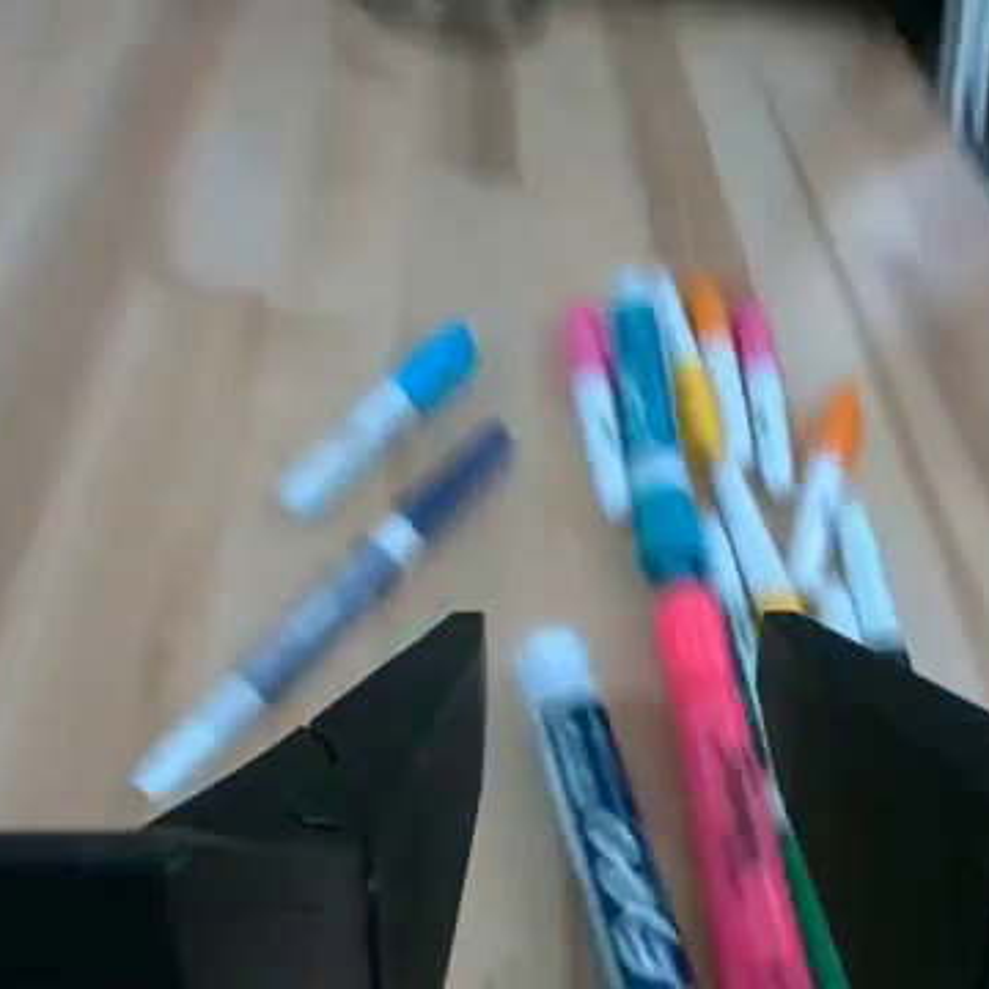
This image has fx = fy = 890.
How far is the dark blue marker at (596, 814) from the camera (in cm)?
19.2
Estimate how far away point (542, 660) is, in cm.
21.1
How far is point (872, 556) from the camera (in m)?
0.259
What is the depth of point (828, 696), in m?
0.086
